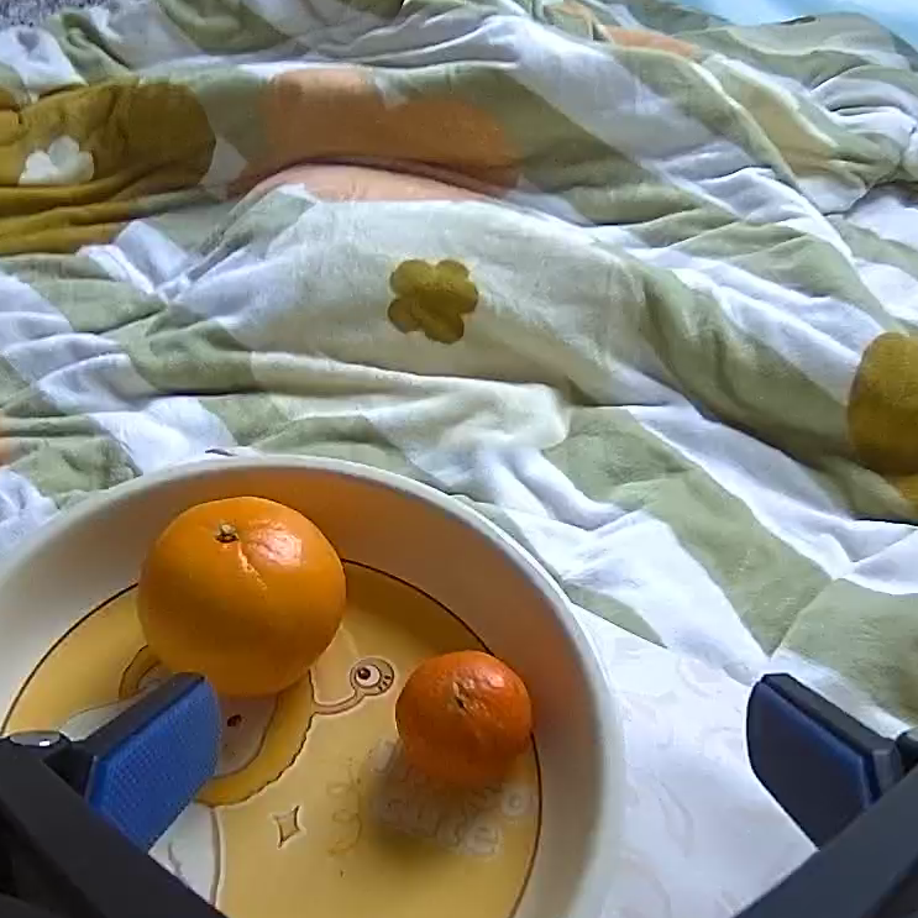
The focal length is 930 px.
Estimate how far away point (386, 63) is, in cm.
77.2
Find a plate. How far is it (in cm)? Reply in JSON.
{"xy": [577, 698], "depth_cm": 23.3}
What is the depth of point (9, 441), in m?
0.592
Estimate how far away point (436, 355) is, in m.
0.625
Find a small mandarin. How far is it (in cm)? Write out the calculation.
Position in the image: (466, 717)
Edge pixels: (396, 729), (534, 715)
Size in pixels = √((534 − 396)² + (729 − 715)²) = 139 px
True size ≈ 3.6 cm
Depth = focal length × true size ÷ size in pixels = 930 × 3.6 ÷ 139 = 24.1 cm
